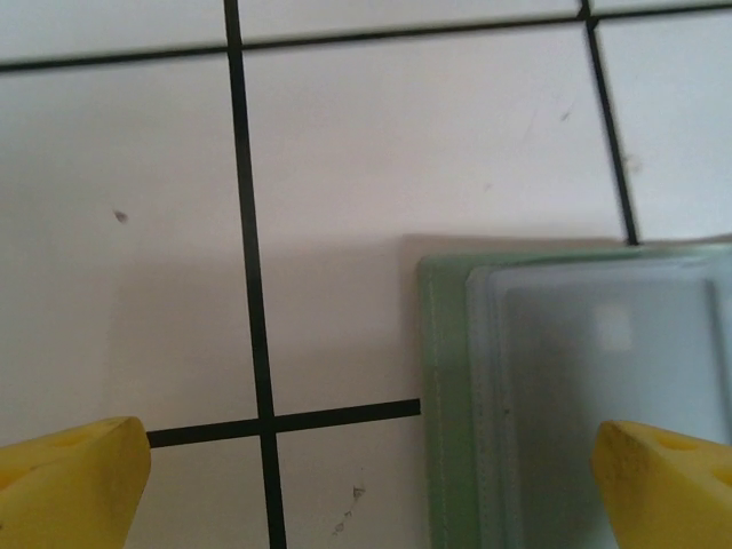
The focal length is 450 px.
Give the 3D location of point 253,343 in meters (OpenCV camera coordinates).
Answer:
(-0.027, 0.017, 0.112)

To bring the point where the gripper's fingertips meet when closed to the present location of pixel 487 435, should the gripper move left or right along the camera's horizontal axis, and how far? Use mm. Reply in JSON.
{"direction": "right", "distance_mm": 29}

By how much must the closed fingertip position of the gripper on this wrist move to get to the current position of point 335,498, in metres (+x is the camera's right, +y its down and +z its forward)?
(-0.008, 0.019, 0.014)

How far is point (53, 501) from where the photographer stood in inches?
2.63

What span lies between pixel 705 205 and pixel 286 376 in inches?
4.73

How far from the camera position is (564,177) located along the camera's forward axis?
12.1 cm

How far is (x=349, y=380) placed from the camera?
112 millimetres

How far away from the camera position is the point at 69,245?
114 millimetres

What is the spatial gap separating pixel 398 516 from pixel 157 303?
7.9cm

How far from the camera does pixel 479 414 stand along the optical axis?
112 millimetres

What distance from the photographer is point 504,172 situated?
120mm

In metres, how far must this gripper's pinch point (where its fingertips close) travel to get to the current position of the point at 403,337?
0.029

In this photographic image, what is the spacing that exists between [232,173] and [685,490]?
0.375 feet

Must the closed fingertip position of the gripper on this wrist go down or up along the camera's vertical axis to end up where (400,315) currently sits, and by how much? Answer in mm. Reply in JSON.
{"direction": "up", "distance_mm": 25}

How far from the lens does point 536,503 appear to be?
109 millimetres

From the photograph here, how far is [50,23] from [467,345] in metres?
0.141

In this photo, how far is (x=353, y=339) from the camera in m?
0.113

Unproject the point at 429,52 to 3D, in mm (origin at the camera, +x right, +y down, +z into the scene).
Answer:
(18, -62, 124)

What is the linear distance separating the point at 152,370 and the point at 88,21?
0.316ft

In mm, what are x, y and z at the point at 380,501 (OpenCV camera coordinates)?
(4, 54, 108)

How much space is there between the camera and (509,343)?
0.114m

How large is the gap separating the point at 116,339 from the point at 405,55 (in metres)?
0.106
